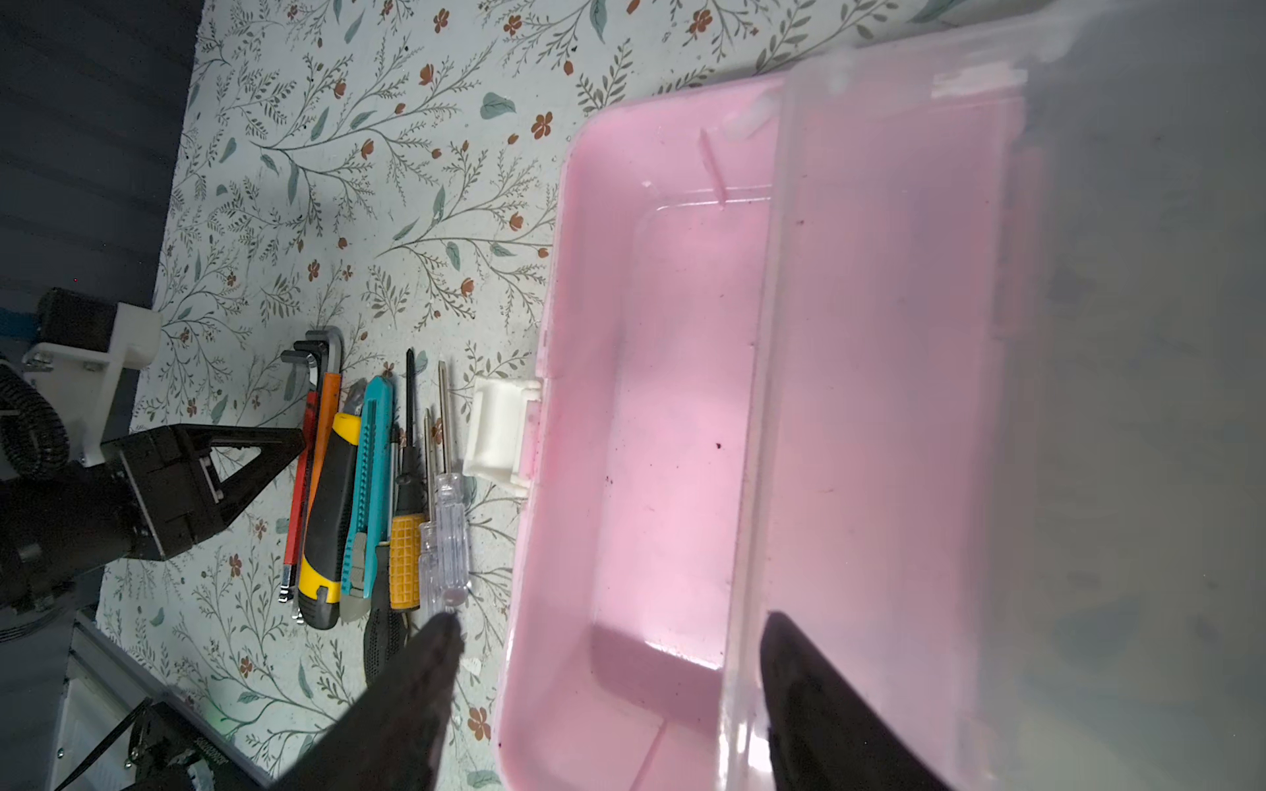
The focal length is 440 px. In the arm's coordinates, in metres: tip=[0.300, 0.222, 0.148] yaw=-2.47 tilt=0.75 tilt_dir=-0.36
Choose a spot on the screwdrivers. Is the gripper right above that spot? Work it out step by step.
Screwdrivers: at (406, 547)
Going straight down, the gripper lands at: (723, 539)
Offset right in the picture ≈ -0.197 m
Offset up in the picture ≈ -0.015 m
Picture right, in the arm's axes = (cos(yaw), sin(yaw)) = (cos(-2.47), sin(-2.47)) = (-0.783, -0.622)
Picture up, in the arm's axes = (-sin(yaw), cos(yaw)) = (0.622, -0.783)
Move = offset right * picture right + offset up * picture up = -0.197 * (-0.783, -0.622) + (-0.015) * (0.622, -0.783) = (0.145, 0.134) m
New position = tip + move = (0.300, 0.222) + (0.145, 0.134) = (0.445, 0.356) m
Length of the move = sqrt(0.145^2 + 0.134^2) = 0.197 m
Lined up (within 0.02 m)? 0.197 >= 0.02, so no
